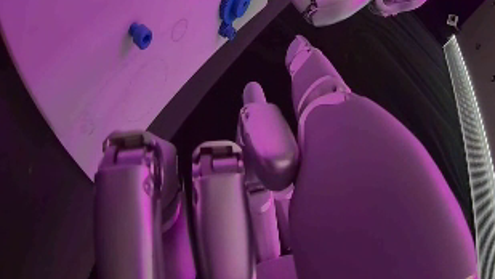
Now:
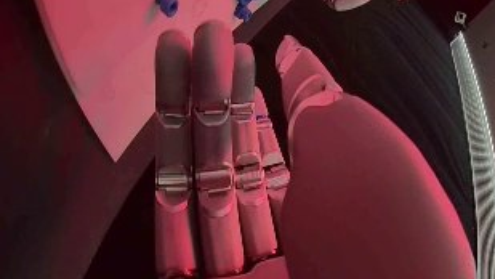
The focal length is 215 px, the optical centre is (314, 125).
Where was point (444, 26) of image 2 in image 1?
[437, 30]
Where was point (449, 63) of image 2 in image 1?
[443, 67]
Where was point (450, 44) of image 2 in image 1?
[444, 47]
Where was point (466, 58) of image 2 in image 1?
[460, 60]
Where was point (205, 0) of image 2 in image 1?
[185, 23]
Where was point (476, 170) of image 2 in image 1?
[473, 174]
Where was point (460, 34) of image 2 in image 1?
[453, 37]
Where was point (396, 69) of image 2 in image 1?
[389, 76]
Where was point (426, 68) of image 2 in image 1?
[420, 73]
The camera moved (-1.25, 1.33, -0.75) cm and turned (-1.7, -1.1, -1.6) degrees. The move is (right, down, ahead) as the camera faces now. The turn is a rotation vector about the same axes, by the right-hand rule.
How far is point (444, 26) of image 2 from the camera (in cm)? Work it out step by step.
Match in image 1: (437, 30)
Lens distortion: too large to triangulate
Estimated depth ≈ 310.1 cm
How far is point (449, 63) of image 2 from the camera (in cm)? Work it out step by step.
Match in image 1: (443, 67)
Lens distortion: too large to triangulate
Estimated depth ≈ 265.4 cm
